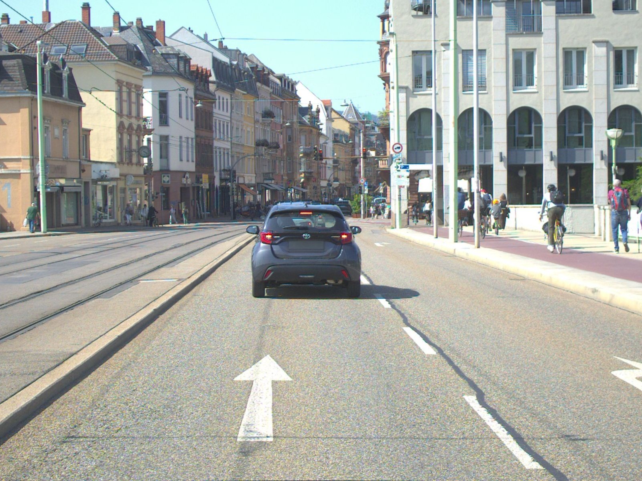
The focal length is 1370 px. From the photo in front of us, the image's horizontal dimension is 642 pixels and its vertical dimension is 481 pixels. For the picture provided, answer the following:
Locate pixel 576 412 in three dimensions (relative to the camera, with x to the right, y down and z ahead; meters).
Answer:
(1.88, 1.26, 10.15)

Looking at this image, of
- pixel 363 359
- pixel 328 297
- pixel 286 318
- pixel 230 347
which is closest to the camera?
pixel 363 359

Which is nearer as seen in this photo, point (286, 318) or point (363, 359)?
point (363, 359)

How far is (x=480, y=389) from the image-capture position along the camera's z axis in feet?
37.4

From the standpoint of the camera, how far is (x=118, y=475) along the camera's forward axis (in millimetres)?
7678

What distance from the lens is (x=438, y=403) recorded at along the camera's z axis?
34.4 feet

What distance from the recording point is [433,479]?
7.64 m

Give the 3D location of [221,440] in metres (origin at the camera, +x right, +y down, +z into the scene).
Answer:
(-0.63, 1.27, 8.78)

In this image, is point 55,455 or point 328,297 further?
point 328,297

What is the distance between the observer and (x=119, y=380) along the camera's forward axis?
11.7 m

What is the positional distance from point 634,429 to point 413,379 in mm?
2849

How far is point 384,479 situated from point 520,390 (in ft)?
12.8

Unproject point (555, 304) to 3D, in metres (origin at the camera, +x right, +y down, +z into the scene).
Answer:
(3.53, 0.96, 20.68)

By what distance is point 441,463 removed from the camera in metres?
8.08

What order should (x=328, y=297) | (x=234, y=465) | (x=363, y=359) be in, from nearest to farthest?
(x=234, y=465) → (x=363, y=359) → (x=328, y=297)

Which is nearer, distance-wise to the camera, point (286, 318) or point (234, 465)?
point (234, 465)

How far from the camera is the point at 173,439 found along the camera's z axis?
8.83 m

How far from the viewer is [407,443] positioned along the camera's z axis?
8.76 meters

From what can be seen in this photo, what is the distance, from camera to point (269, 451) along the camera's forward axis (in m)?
8.45

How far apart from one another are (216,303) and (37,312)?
10.6ft

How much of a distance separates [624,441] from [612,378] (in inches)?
132

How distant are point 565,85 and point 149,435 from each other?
71593 mm

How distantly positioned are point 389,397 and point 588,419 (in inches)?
65.2
